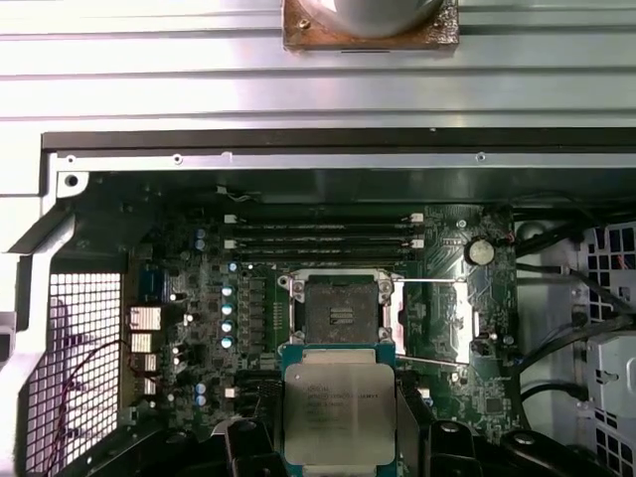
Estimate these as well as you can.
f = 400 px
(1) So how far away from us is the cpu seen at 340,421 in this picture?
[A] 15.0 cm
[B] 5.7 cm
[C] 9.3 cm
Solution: A
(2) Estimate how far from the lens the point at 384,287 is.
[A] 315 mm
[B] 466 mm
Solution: A
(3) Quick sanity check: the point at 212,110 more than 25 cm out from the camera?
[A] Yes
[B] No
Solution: A
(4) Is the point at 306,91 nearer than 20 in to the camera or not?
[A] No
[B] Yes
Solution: B
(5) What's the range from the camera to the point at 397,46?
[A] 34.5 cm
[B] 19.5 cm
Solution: A
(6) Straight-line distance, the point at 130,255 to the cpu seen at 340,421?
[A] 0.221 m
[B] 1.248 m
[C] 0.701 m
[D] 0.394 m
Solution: A
